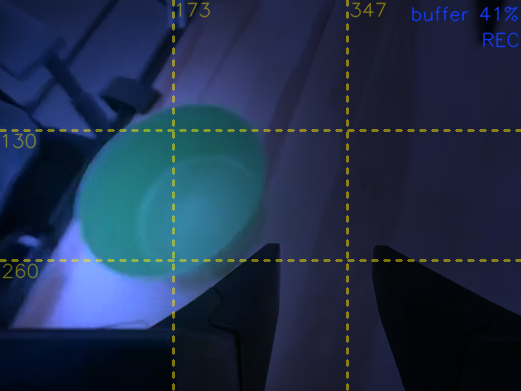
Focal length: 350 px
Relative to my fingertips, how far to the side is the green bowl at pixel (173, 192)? Probably 10.2cm left.
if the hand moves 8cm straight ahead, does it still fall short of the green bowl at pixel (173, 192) yes
